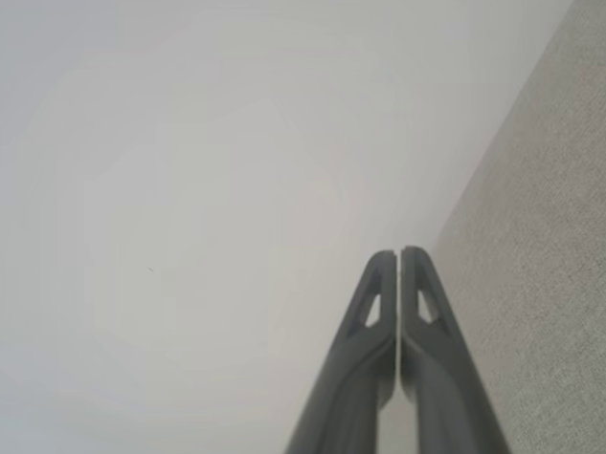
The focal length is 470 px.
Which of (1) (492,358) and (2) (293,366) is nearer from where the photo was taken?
(1) (492,358)

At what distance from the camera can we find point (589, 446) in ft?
0.648

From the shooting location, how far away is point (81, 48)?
0.552 m

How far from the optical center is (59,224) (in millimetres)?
673

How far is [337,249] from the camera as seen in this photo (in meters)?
0.721

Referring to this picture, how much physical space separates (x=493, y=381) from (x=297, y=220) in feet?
1.402

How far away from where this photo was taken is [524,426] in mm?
245

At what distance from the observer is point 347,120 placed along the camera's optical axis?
0.595 meters

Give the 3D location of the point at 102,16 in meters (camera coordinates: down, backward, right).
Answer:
(-0.229, -0.531, -0.215)

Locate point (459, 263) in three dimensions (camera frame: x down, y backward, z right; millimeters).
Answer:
(32, -394, 133)

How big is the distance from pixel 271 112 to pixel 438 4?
241 mm

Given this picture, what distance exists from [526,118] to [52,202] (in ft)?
1.914

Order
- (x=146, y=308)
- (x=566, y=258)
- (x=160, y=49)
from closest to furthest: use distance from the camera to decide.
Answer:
(x=566, y=258) → (x=160, y=49) → (x=146, y=308)

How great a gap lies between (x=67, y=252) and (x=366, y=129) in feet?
1.422

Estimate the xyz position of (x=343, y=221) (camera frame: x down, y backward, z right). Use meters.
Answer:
(-0.009, -0.692, 0.059)

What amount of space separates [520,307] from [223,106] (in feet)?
1.376

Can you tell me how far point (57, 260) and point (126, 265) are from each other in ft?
0.281

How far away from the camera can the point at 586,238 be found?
9.02 inches

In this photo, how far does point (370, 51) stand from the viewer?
544 millimetres

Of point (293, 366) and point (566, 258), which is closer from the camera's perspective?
point (566, 258)

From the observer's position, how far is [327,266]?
0.736 m

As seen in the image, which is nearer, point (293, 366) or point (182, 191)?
point (182, 191)

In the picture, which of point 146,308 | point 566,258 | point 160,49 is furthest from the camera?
point 146,308
